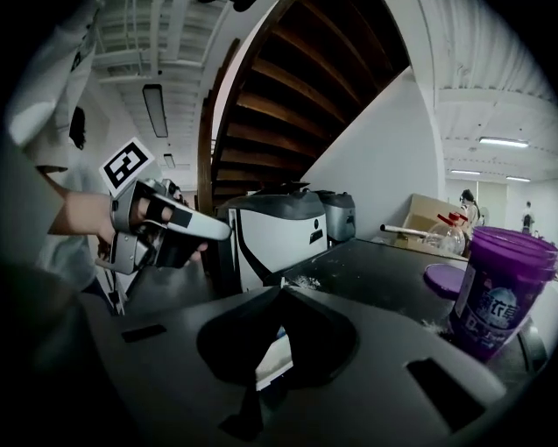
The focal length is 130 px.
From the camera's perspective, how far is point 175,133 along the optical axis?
80.42 inches

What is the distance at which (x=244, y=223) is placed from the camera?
2.041ft

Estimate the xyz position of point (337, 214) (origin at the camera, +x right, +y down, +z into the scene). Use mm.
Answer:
(497, -78, 1063)

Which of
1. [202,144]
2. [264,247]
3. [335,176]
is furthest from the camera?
[335,176]

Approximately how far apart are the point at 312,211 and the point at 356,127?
1.34 metres

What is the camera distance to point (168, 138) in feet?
6.96

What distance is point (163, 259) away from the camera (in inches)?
6.03

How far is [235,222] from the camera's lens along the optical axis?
66.9 centimetres

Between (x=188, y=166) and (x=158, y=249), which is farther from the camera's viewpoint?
(x=188, y=166)

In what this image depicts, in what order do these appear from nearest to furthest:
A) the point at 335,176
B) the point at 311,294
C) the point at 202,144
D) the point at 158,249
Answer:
the point at 311,294, the point at 158,249, the point at 202,144, the point at 335,176

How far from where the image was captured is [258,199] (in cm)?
62.0

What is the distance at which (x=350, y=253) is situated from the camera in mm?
442

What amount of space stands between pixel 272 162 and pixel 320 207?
1059mm

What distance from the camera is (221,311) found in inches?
2.35

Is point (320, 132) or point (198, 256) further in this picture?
point (320, 132)

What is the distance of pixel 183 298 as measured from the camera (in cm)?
130.4

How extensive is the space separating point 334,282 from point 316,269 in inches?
2.91

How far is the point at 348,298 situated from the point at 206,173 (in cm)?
160.8

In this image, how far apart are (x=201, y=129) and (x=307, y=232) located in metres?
1.61

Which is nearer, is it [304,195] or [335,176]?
[304,195]

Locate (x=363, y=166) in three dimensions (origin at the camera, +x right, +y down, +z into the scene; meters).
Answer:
(0.927, -0.628, 1.229)

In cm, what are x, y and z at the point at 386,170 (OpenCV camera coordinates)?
(108.8, -53.6, 106.1)

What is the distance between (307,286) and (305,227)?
1.118ft
